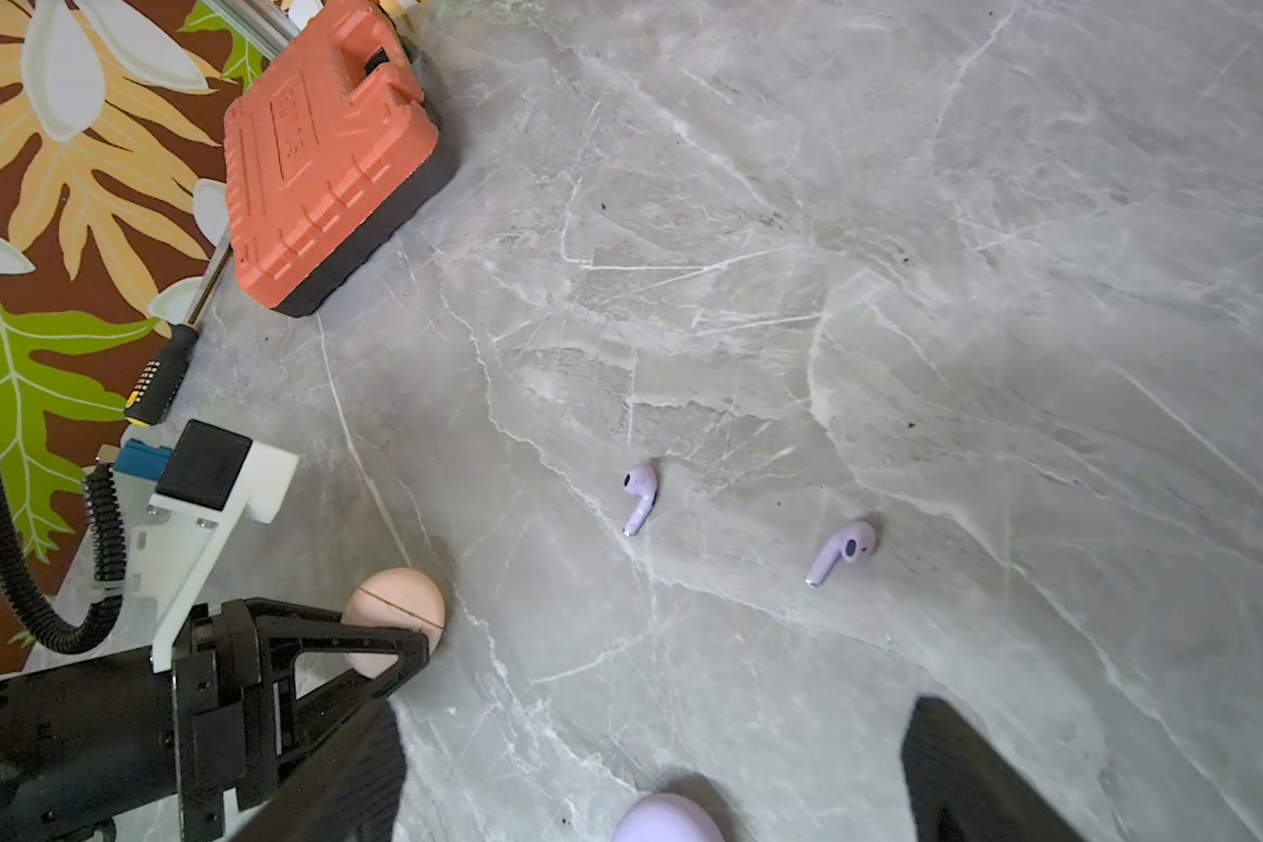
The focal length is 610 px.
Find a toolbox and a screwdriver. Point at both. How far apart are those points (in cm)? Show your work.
Toolbox: pixel (333, 147), depth: about 46.4 cm
Screwdriver: pixel (159, 384), depth: about 55.4 cm
Gap in the image plane: about 26.4 cm
Depth gap = 55.4 - 46.4 = 9.0 cm
Total distance = sqrt(gap in the image plane^2 + depth gap^2) = sqrt(26.4^2 + 9.0^2) = 27.9 cm
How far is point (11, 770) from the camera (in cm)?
21.1
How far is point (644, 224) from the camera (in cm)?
36.5
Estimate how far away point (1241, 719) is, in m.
0.181
